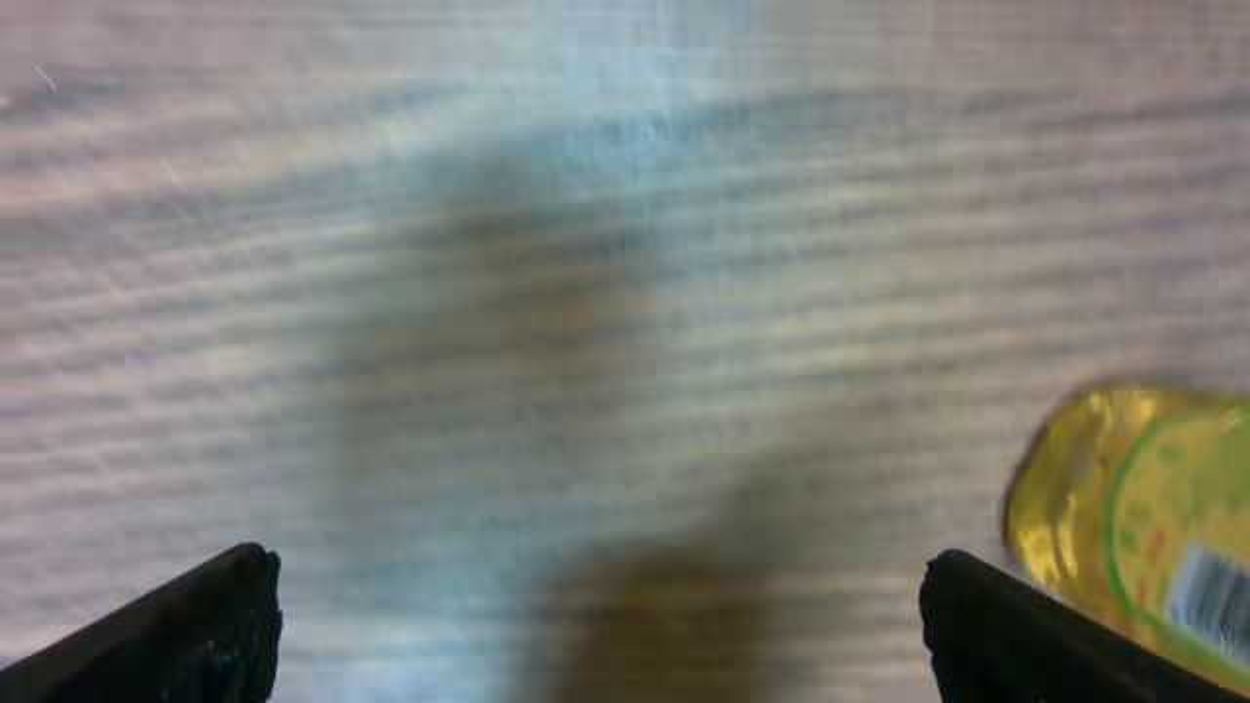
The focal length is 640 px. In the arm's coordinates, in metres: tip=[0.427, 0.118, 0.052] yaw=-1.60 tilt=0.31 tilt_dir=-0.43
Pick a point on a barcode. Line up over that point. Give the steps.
Barcode: at (1208, 602)
Spot straight below the gripper: (590, 461)
Error right in the image ≈ 0.110 m
Error up in the image ≈ -0.014 m
Image right, in the arm's axes = (cos(yaw), sin(yaw)) = (cos(-1.60), sin(-1.60)) = (-0.029, -1.000)
Image up, in the arm's axes = (-sin(yaw), cos(yaw)) = (1.000, -0.029)
Move = error right · image right + error up · image up = 0.110 · (-0.029, -1.000) + (-0.014) · (1.000, -0.029) = (-0.017, -0.110) m
Goal = tip + move = (0.427, 0.118) + (-0.017, -0.110) = (0.410, 0.008) m
Distance to move = √((-0.017)² + (-0.110)²) = 0.111 m
Lined up before the move (within 0.02 m)? 0.111 ≥ 0.02, so no
